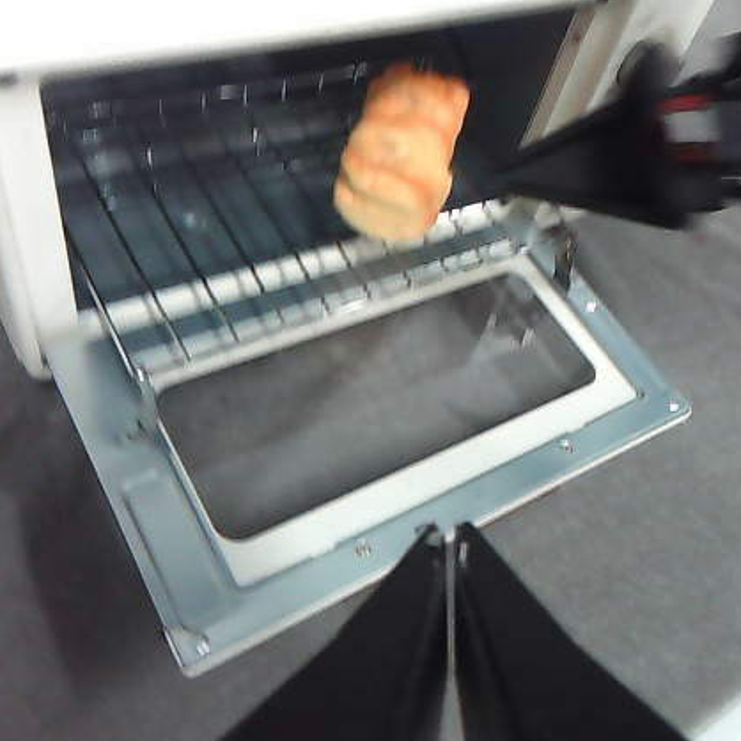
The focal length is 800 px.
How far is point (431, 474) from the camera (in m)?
0.383
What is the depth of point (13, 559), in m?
0.350
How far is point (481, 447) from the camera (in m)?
0.400
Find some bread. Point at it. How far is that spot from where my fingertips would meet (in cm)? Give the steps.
Where the fingertips would meet: at (457, 548), depth ≈ 12.3 cm
Bread: at (399, 153), depth ≈ 38.9 cm
Forward = object depth − fingertip depth = 38.9 − 12.3 = 26.6 cm
Right of the fingertips ≈ -2.6 cm
Down from the fingertips ≈ -12.7 cm
Straight-line distance = √(forward² + right² + down²) = √(26.6² + (-2.6)² + (-12.7)²) = 29.6 cm
